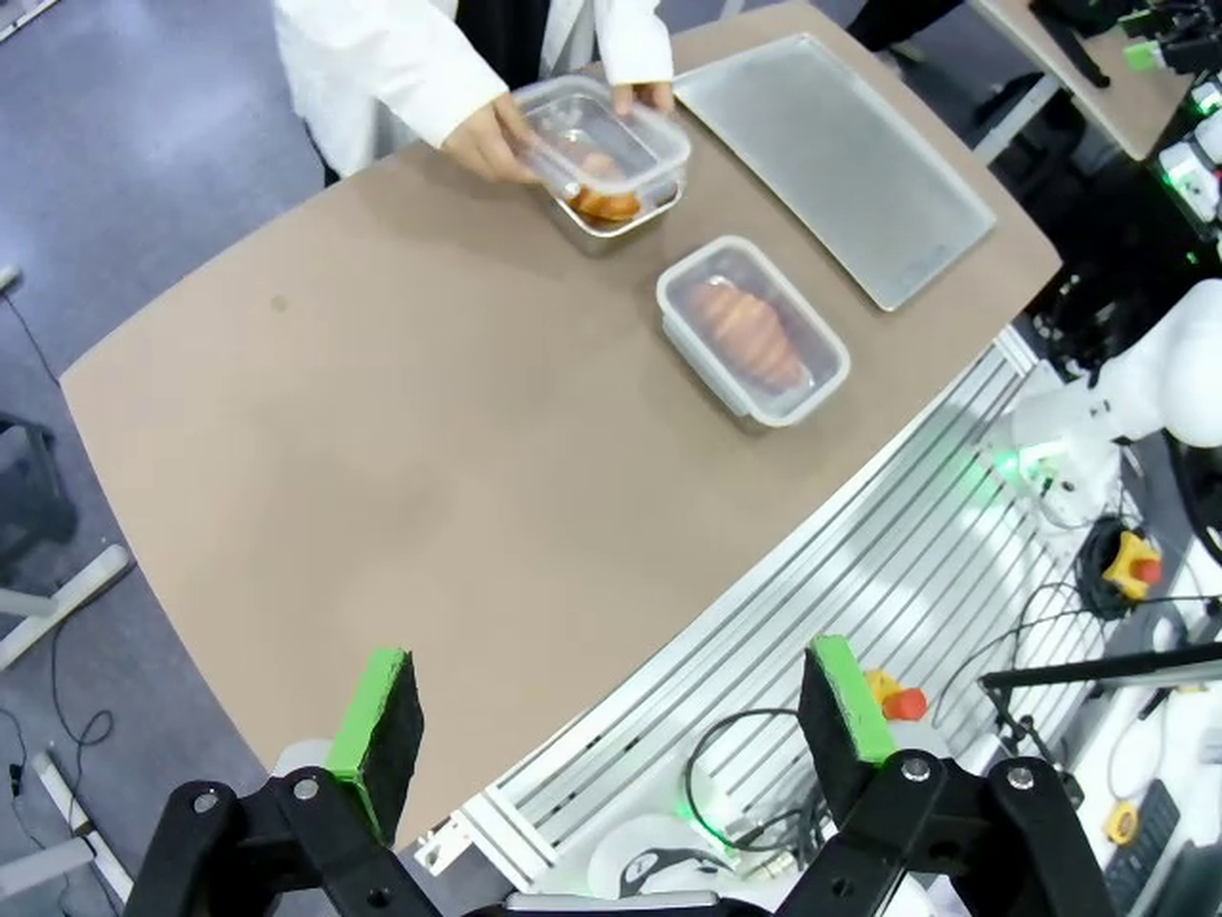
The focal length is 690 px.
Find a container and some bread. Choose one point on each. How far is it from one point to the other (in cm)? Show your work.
Container: pixel (732, 268), depth ~ 70.4 cm
Bread: pixel (745, 329), depth ~ 67.7 cm
Offset in the image plane ~ 7.2 cm
Depth offset = 70.4 - 67.7 = 2.7 cm
Straight-line distance = sqrt(offset in the image plane**2 + depth offset**2) = sqrt(7.2**2 + 2.7**2) = 7.7 cm
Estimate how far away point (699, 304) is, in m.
0.70
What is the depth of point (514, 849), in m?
0.67
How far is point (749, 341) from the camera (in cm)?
67.9
